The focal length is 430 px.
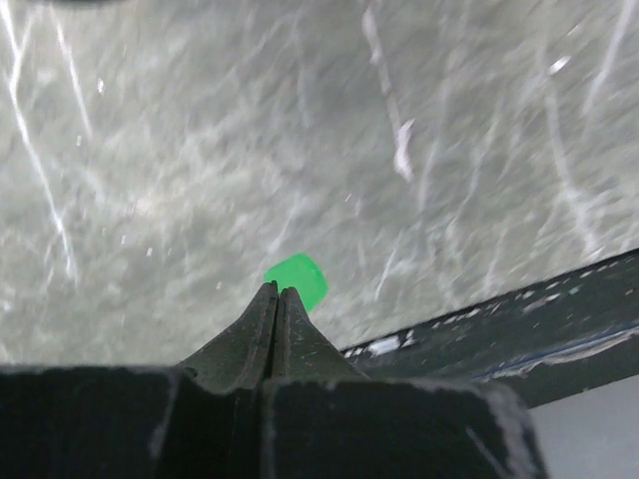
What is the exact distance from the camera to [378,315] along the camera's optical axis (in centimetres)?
28.4

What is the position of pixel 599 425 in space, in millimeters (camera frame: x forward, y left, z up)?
(368, -235, -156)

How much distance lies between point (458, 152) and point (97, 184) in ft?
0.625

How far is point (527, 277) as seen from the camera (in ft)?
0.931

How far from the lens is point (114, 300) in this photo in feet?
0.826

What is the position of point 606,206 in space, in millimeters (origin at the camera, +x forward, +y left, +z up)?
(264, -172, 20)

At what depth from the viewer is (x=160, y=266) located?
245 millimetres

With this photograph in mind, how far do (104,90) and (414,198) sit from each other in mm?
168

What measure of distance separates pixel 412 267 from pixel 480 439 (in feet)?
0.790

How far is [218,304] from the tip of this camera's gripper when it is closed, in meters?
0.126

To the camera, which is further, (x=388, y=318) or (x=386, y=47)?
(x=388, y=318)

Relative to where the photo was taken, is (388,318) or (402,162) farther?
(388,318)

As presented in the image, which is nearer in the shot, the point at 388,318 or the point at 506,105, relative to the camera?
the point at 506,105

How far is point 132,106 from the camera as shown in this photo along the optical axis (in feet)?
0.657

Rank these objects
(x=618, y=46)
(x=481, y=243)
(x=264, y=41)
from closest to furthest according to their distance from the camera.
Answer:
(x=264, y=41) < (x=618, y=46) < (x=481, y=243)

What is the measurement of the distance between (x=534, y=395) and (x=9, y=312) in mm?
369

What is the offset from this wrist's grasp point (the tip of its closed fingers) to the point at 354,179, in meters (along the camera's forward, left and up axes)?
(0.085, -0.032, 0.051)

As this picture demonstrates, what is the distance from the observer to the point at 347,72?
0.677 feet

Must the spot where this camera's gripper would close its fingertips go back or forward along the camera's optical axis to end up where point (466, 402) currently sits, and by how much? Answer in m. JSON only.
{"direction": "back", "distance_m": 0.116}

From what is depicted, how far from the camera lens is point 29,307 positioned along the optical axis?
24.7 centimetres

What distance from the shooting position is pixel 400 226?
252 mm

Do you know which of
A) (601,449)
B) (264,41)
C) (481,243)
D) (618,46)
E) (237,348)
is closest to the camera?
(237,348)

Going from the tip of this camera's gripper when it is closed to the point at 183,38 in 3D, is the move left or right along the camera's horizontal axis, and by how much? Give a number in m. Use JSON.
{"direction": "left", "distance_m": 0.048}

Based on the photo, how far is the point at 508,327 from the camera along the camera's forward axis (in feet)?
0.991

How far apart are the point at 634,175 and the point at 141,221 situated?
0.924 ft

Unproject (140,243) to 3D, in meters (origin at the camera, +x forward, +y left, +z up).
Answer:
(0.236, 0.100, -0.003)

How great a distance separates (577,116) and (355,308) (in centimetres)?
16.4
